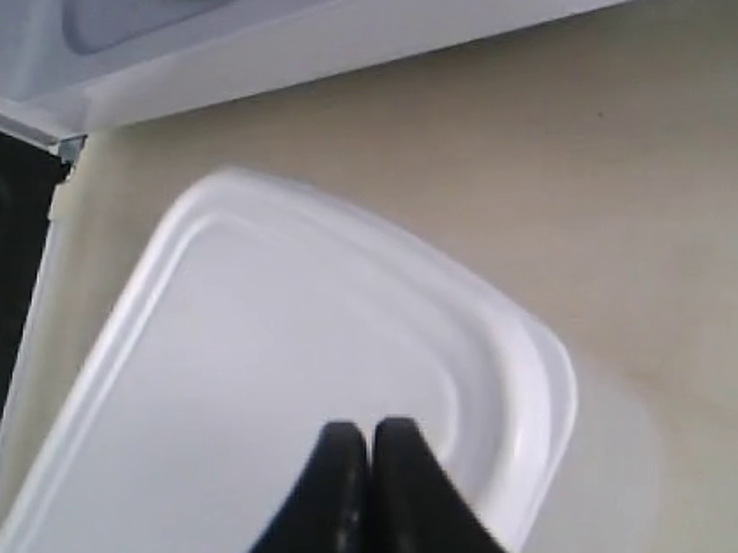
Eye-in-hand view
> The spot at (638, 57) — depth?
about 22.3 centimetres
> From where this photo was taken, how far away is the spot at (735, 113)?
about 19.9 centimetres
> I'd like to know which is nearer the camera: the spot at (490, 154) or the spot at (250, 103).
the spot at (490, 154)
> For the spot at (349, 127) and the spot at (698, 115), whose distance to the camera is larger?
the spot at (349, 127)
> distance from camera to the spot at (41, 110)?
about 35.9 centimetres
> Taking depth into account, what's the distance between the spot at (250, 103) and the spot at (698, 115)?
about 18.9 centimetres
